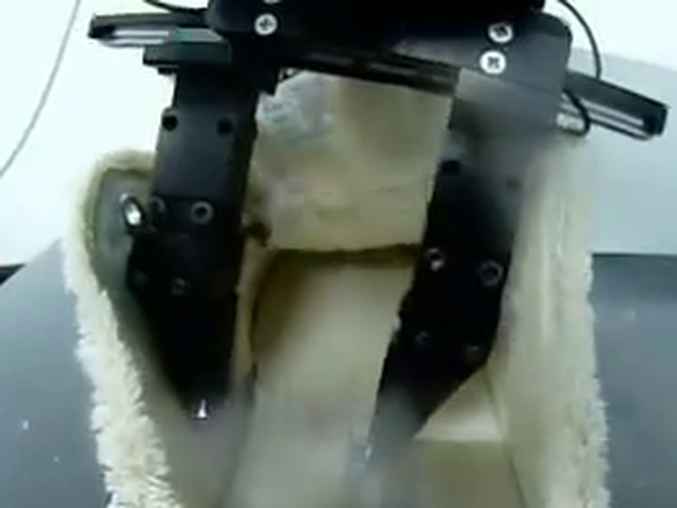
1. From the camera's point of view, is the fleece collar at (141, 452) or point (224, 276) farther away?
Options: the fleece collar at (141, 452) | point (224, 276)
point (224, 276)
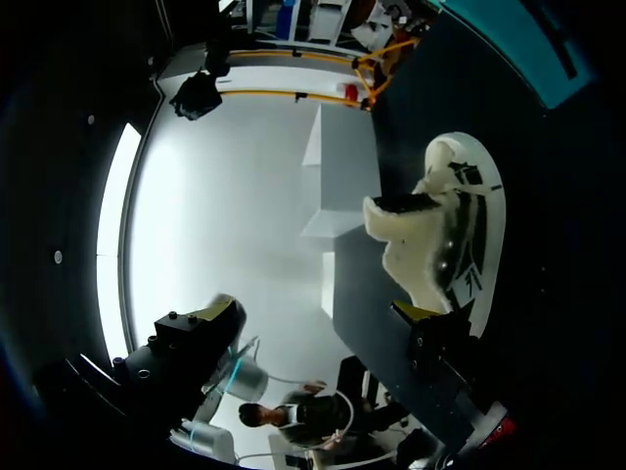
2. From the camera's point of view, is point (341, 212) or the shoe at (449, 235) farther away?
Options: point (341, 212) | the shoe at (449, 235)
point (341, 212)
